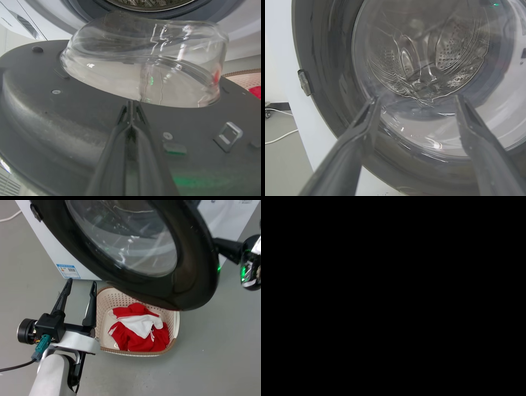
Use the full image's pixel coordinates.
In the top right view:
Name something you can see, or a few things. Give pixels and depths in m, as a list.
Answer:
- drum (426, 57): 0.409 m

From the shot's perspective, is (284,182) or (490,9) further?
(284,182)

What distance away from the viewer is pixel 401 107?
1.474 ft

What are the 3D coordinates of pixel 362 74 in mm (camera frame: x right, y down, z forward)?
(-68, -49, 396)

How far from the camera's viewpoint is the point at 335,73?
35.8cm

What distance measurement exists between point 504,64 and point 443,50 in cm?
13.9

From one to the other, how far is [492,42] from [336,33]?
1.011 feet

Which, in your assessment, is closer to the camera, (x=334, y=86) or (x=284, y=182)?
(x=334, y=86)

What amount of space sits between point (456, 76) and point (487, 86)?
0.077 meters

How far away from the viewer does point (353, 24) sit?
1.127ft

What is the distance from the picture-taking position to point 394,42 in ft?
1.292

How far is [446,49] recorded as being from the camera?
0.395 meters

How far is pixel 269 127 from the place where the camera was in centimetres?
101.1

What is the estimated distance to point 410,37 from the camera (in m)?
0.388

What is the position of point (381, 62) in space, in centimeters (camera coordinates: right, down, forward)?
(-3.1, -7.7, 41.1)

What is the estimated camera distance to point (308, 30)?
315 millimetres

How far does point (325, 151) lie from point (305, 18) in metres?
0.312

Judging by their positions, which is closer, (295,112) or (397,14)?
(397,14)
